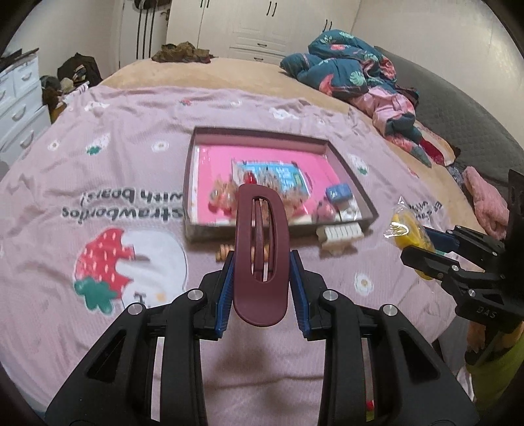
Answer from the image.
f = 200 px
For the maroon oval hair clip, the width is 3.1cm.
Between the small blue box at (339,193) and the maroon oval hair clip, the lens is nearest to the maroon oval hair clip.
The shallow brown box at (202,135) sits 36.6cm from the camera.
